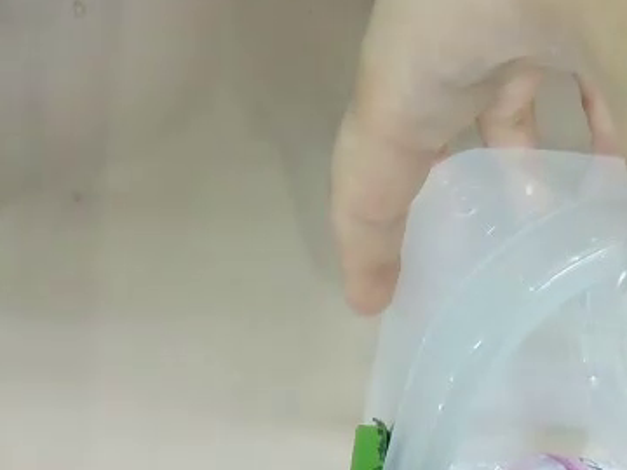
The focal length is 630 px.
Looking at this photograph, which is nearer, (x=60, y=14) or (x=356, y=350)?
(x=60, y=14)

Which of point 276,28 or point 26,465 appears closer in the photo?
point 276,28

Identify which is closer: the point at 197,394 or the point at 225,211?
the point at 225,211

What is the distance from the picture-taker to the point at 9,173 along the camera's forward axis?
0.792 ft

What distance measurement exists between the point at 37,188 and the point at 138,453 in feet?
0.50

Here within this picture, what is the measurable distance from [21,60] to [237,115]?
0.09 meters

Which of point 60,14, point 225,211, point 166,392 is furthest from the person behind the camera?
point 166,392

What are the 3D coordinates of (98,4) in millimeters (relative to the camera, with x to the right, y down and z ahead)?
(-80, -88, 218)

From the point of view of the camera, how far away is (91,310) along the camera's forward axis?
0.27 m

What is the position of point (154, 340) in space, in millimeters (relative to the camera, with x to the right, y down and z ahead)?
(-74, 47, 283)

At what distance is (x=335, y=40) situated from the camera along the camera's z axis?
0.767ft

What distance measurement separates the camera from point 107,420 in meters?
0.30

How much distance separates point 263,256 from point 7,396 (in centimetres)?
15.3

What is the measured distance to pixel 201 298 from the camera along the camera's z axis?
0.28 meters

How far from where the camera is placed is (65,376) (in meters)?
0.29

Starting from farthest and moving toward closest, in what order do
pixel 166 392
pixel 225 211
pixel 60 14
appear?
pixel 166 392
pixel 225 211
pixel 60 14

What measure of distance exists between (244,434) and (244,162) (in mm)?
146

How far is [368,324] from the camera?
0.29 meters

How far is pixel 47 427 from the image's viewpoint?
0.30 meters

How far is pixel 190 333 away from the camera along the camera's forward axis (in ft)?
0.93

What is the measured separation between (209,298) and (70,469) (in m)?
0.14

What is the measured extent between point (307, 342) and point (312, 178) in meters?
0.08

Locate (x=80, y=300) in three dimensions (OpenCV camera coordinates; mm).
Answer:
(-105, 27, 271)
